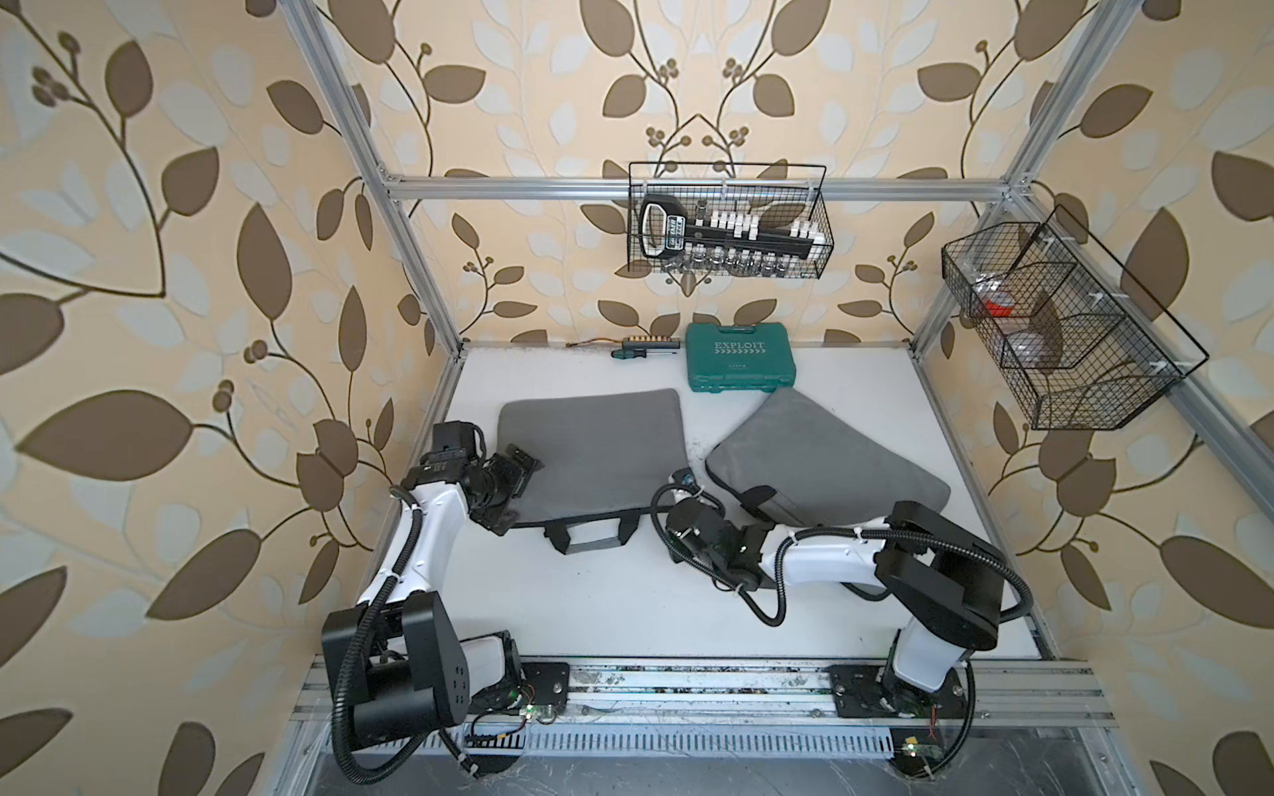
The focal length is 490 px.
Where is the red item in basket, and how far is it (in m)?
(1000, 304), 0.824 m
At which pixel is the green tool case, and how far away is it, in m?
(756, 359), 1.148 m
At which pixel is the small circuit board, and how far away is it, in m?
(912, 747), 0.711 m
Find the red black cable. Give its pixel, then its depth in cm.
(615, 340), 125.1 cm
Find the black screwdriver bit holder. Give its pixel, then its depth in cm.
(634, 347), 121.4 cm
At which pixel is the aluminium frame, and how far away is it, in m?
(597, 690), 0.767 m
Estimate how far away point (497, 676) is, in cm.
63.5
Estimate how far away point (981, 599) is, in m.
0.457
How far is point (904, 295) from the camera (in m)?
1.152
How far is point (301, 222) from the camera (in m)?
0.756
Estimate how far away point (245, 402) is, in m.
0.653
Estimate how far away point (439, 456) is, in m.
0.674
